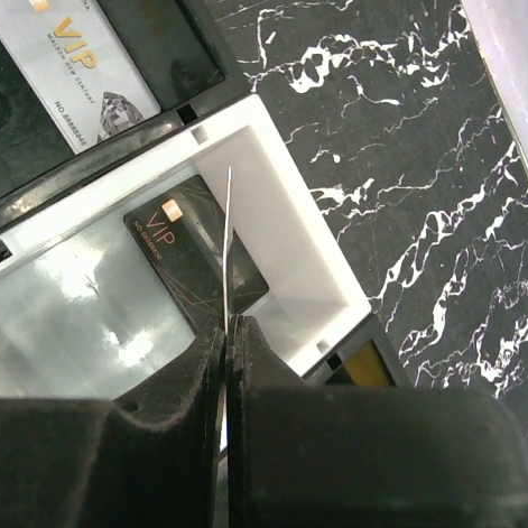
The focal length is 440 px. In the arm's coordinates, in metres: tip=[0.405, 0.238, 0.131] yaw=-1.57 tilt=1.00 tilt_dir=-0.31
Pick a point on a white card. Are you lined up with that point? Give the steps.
White card: at (66, 49)
Spot straight below the gripper: (146, 312)
Gap right in the image ~ -0.046 m
Gap up in the image ~ 0.137 m
Image right, in the arm's axes = (cos(yaw), sin(yaw)) = (cos(-1.57), sin(-1.57)) = (0.001, -1.000)
Image up, in the arm's axes = (-sin(yaw), cos(yaw)) = (1.000, 0.001)
Move = gap right * image right + gap up * image up = -0.046 * (0.001, -1.000) + 0.137 * (1.000, 0.001) = (0.137, 0.046) m
Target = tip + move = (0.405, 0.238) + (0.137, 0.046) = (0.542, 0.284) m
Length of the move = sqrt(0.137**2 + 0.046**2) = 0.145 m
Lined up (within 0.02 m)? 0.145 >= 0.02, so no
